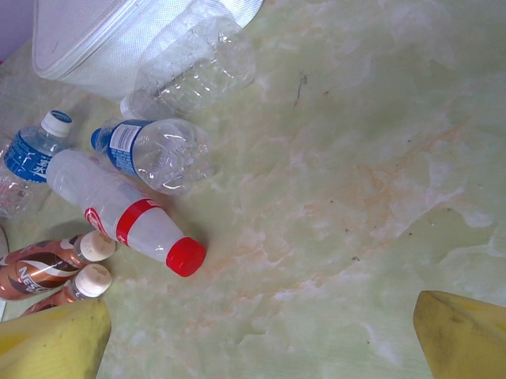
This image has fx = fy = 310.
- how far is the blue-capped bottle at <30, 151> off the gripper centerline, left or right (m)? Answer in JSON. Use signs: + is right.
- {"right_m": -0.277}
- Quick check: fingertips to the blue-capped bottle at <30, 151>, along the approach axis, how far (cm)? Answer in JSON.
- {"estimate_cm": 28.9}
